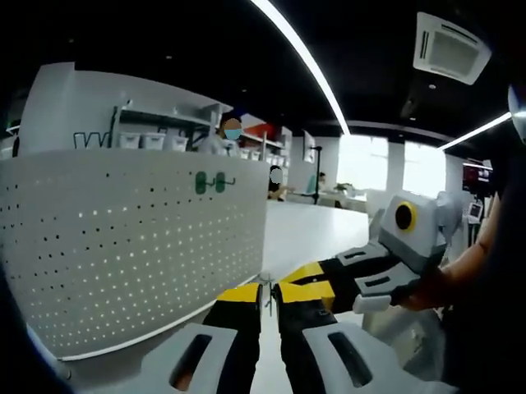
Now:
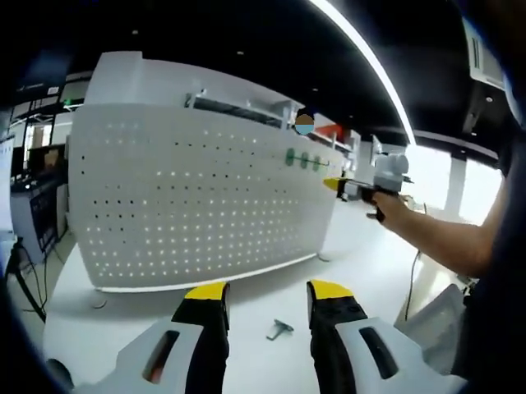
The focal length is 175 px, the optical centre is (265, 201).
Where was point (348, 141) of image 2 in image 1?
[280, 138]
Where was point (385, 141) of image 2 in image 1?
[318, 134]
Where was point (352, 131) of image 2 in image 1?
[283, 128]
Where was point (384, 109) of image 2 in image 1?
[316, 104]
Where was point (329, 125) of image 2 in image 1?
[259, 125]
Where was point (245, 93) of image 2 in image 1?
[172, 100]
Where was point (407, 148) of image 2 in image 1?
[341, 138]
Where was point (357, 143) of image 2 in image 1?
[289, 139]
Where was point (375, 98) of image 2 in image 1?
[306, 93]
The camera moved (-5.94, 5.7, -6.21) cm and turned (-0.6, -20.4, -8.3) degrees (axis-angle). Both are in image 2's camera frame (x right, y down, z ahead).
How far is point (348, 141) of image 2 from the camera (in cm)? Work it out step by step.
In image 1: (280, 138)
Lens distortion: too large to triangulate
Estimated depth: about 436.8 cm
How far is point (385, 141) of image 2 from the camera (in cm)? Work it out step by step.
In image 1: (318, 134)
Lens distortion: too large to triangulate
Estimated depth: about 420.3 cm
